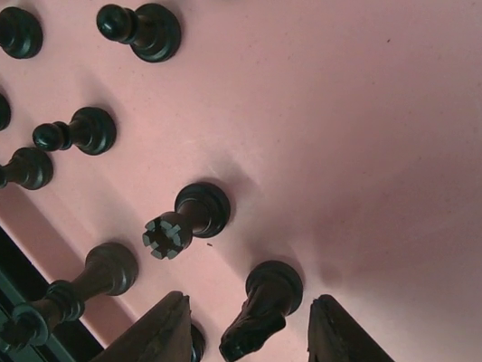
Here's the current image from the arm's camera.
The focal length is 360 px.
Using the gripper's own axes, the move from the fingertips to the black pawn at <149, 29> is 0.028 m left, 0.069 m up and 0.031 m forward.
The sideways and vertical offset from the gripper's axis to the pink tray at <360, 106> is 0.027 m right and 0.051 m up.
Along the tool axis, the pink tray sits beyond the tool tip by 0.020 m.
